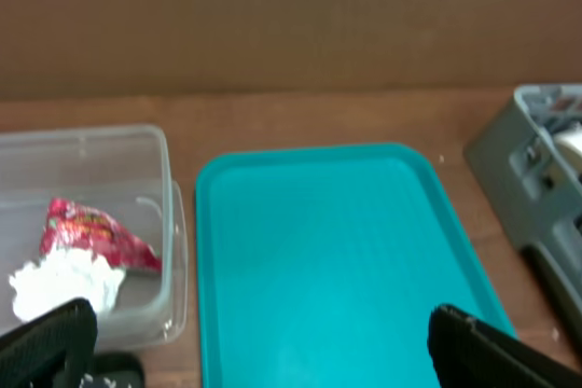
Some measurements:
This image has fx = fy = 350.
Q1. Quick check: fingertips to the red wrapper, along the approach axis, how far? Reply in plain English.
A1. 9.7 inches more.

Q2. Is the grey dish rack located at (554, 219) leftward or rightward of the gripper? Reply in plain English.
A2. Looks like right.

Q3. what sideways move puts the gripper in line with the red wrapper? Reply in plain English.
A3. It comes to 7.6 inches left.

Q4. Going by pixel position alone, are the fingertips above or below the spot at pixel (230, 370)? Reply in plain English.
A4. In the frame, the fingertips are above the spot at pixel (230, 370).

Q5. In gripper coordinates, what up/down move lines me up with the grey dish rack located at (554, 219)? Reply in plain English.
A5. Move 4.4 inches down.

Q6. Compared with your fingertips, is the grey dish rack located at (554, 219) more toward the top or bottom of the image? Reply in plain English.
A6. The grey dish rack located at (554, 219) is closer to the top edge than the fingertips.

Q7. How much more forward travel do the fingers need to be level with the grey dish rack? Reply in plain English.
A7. 9.8 inches forward.

